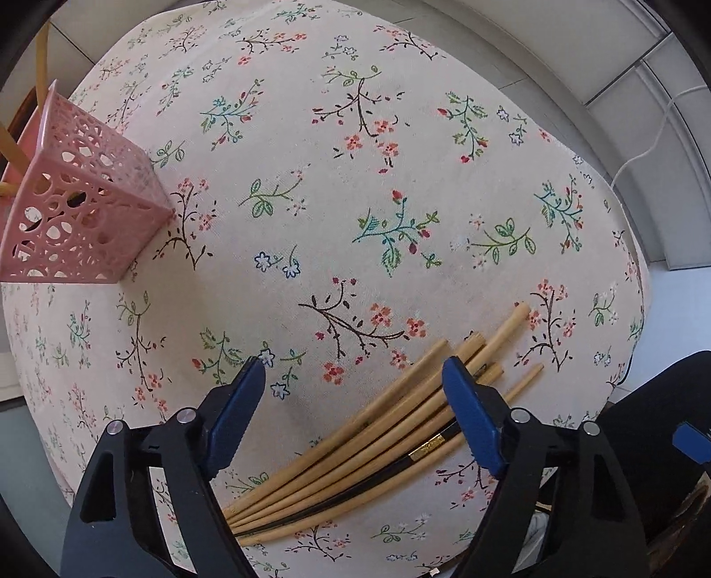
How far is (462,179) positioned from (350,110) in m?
0.075

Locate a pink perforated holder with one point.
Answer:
(80,209)

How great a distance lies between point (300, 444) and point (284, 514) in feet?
0.189

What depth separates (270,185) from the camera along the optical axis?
13.2 cm

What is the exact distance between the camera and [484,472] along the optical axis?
0.420 feet

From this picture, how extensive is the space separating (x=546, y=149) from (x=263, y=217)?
18.4cm

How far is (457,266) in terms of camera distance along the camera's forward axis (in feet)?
0.431

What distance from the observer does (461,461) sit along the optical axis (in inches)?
5.06

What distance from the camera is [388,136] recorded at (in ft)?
0.436

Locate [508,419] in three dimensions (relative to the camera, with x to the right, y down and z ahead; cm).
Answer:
(4.7, 3.9, 6.8)

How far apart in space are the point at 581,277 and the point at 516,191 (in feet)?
0.232

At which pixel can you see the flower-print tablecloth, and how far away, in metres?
[356,178], 0.132 metres

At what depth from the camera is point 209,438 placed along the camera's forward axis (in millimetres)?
63

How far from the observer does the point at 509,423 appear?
2.62 inches

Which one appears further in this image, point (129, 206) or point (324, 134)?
point (324, 134)

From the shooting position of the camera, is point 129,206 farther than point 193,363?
No

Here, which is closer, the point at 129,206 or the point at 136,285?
the point at 129,206

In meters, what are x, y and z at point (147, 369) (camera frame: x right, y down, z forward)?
(-0.131, 0.049, 0.130)

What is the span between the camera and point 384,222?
132 millimetres
